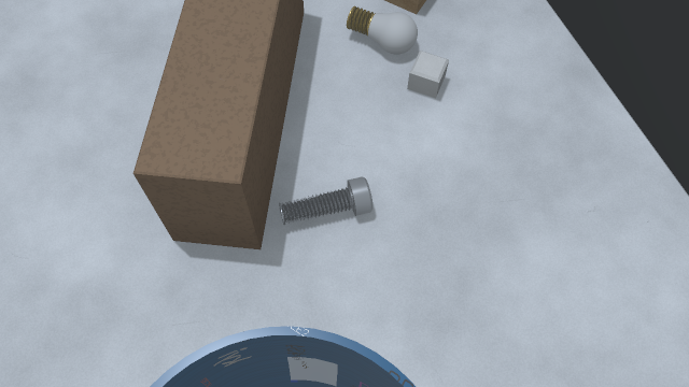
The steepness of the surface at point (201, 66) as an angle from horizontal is 0 deg.
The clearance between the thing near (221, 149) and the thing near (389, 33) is 0.03 metres.
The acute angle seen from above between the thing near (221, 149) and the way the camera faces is 6 deg.
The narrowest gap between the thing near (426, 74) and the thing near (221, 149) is 0.07 metres.
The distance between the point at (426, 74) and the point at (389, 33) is 0.03 metres.
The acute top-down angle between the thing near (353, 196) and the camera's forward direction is 75 deg.
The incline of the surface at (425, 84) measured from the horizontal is 89 deg.
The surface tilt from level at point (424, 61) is 1 deg.
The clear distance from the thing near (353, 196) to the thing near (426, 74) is 0.07 metres.
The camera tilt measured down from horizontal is 63 deg.
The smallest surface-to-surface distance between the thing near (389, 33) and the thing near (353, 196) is 0.08 metres.
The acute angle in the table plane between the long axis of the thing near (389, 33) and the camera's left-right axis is 24 deg.
